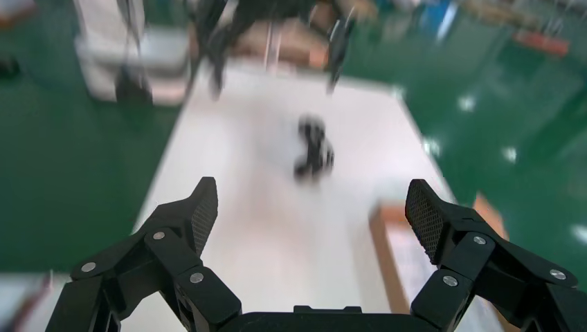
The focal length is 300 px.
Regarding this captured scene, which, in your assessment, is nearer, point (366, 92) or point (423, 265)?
point (423, 265)

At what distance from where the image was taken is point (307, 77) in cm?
87.2

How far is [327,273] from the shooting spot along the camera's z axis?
1.490 ft

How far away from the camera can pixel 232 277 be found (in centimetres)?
43.4

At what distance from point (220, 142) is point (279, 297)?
0.343m

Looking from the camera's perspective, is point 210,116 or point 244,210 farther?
point 210,116

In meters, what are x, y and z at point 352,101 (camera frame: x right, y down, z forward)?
(0.153, -0.182, 0.808)

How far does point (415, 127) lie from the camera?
76.5 cm

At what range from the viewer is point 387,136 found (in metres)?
0.710

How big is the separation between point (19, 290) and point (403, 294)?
511 millimetres

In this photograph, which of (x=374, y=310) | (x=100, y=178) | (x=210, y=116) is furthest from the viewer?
(x=210, y=116)

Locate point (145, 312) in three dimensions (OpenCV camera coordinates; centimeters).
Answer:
(-19.3, 18.5, 38.6)

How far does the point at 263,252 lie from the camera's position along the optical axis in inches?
18.46

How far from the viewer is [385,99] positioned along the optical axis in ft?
2.742

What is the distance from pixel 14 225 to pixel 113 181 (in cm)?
14.7

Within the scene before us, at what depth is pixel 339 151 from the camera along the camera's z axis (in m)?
0.657

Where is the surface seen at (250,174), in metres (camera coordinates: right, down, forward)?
(-0.085, 0.010, 0.579)

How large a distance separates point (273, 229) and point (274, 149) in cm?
19.8

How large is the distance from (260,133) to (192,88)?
0.243 m

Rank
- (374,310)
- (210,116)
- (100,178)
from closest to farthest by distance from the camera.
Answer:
(374,310), (100,178), (210,116)

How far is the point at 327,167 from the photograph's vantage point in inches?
23.15

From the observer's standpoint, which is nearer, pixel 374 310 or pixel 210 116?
pixel 374 310

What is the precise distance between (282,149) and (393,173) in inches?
9.30
